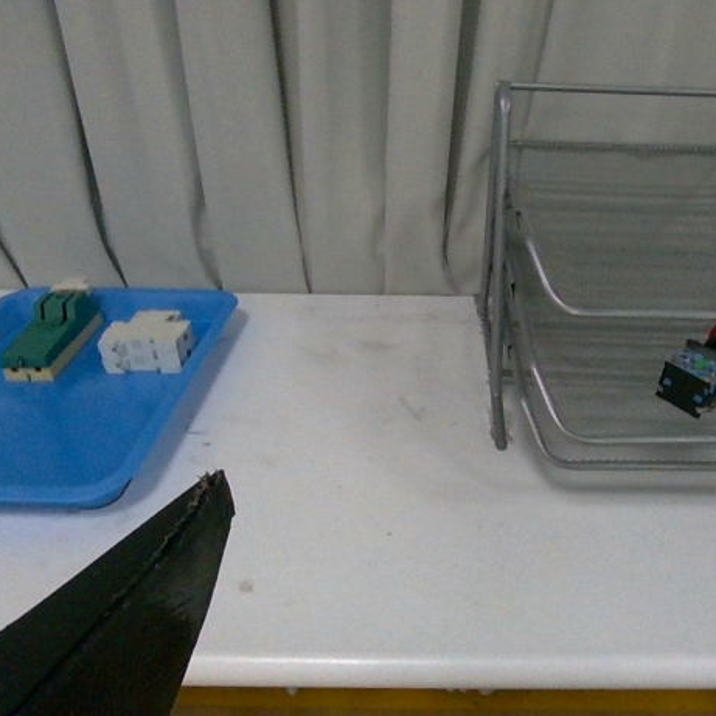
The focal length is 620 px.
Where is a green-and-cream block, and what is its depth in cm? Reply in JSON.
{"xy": [48, 333], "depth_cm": 60.7}
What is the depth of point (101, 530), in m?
0.429
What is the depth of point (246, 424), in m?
0.537
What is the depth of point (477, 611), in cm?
37.9
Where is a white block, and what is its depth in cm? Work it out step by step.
Location: (145, 345)
Edge pixels: (98, 341), (194, 341)
Size in the image = 194 - 98 = 96 px
Physical size ~ 8.7 cm
Depth = focal length * physical size / size in the image = 620 * 8.7 / 96 = 56.2 cm
